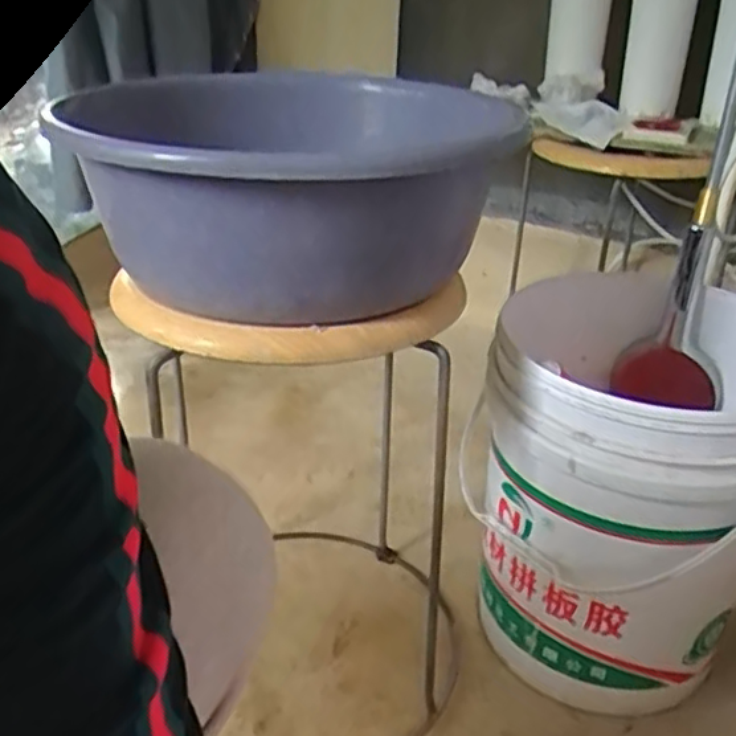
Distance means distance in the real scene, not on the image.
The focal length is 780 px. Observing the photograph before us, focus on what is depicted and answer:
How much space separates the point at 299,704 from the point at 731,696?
42.0 cm

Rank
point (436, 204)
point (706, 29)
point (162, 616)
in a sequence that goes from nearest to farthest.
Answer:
1. point (162, 616)
2. point (436, 204)
3. point (706, 29)

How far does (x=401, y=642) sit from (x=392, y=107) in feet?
1.817

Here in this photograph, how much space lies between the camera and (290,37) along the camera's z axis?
172.5 cm

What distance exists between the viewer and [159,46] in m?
1.475

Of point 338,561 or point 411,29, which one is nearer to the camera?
point 338,561

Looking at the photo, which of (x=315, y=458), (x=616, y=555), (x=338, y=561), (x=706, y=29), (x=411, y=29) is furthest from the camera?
(x=411, y=29)

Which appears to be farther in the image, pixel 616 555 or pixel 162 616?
pixel 616 555

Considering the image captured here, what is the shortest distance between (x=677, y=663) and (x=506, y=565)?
0.184 meters

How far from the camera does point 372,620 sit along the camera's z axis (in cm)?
88.2

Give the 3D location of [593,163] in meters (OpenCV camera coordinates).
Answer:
(0.302, -0.274, 1.043)

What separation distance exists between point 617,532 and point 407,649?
0.296 metres

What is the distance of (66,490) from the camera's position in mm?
255

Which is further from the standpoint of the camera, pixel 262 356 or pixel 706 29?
pixel 706 29

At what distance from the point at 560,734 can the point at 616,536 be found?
9.42 inches

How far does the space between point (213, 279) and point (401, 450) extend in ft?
2.168

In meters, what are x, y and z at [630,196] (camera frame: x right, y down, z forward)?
(0.406, -0.265, 1.202)

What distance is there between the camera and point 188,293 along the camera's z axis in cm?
53.1

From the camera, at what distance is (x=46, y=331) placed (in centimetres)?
23.9

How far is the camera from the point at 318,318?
532 millimetres

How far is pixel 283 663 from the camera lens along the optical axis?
0.837m

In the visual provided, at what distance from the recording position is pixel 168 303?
539 millimetres

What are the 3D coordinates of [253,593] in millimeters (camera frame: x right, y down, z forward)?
(-59, 116, 402)
